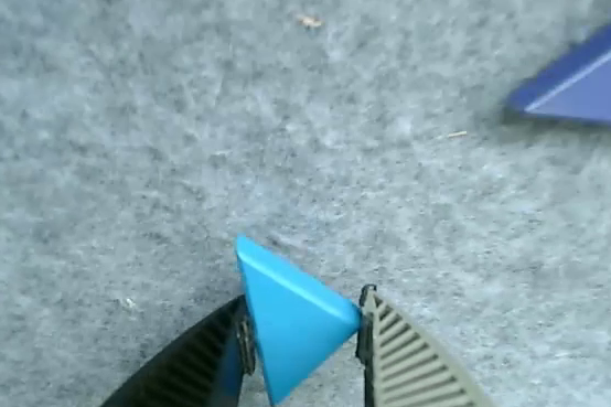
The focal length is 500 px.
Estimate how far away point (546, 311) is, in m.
0.152
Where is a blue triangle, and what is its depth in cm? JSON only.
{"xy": [303, 320], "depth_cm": 11.5}
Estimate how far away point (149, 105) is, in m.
0.106
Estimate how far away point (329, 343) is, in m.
0.118
